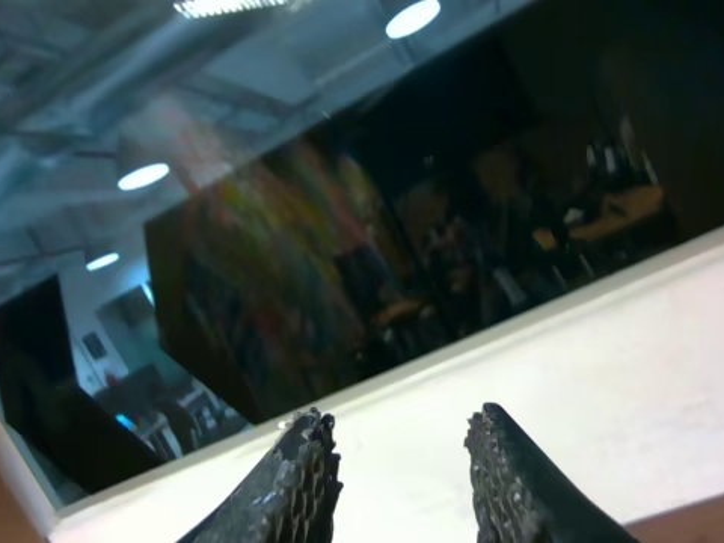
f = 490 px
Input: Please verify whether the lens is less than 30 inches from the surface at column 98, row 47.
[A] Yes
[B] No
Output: B
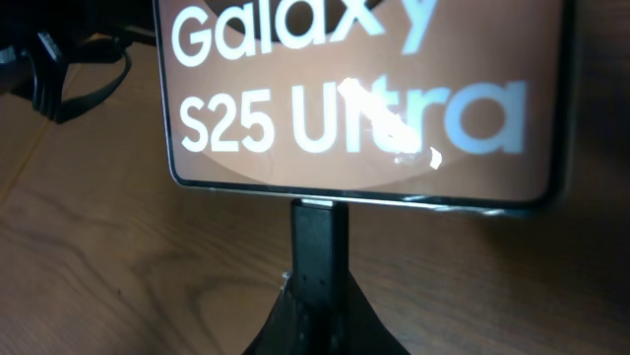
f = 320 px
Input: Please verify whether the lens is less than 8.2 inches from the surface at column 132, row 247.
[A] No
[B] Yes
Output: A
